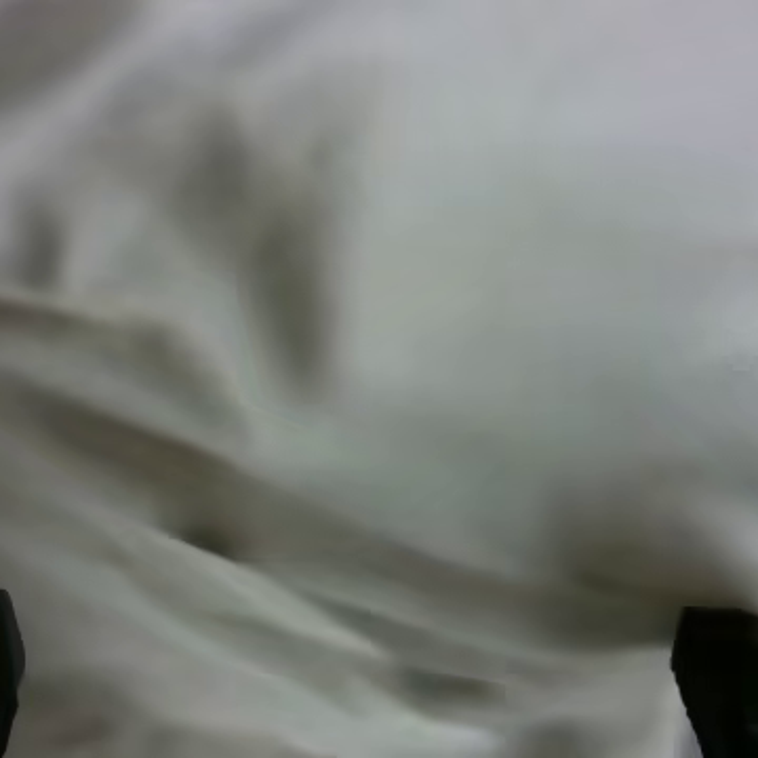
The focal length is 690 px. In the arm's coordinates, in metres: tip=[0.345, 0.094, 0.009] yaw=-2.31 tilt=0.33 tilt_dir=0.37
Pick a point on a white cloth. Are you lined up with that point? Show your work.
White cloth: pixel (377, 337)
Spot straight below the gripper: (399, 553)
Offset right in the picture ≈ -0.004 m
Offset up in the picture ≈ 0.036 m
Picture right, in the arm's axes = (cos(yaw), sin(yaw)) = (cos(-2.31), sin(-2.31)) = (-0.674, -0.739)
Picture up, in the arm's axes = (-sin(yaw), cos(yaw)) = (0.739, -0.674)
Move = offset right × picture right + offset up × picture up = -0.004 × (-0.674, -0.739) + 0.036 × (0.739, -0.674) = (0.029, -0.021) m
Target = tip + move = (0.345, 0.094) + (0.029, -0.021) = (0.374, 0.073) m
Length of the move = √(0.029² + (-0.021)²) = 0.036 m
Lined up (within 0.02 m)? 0.036 ≥ 0.02, so no
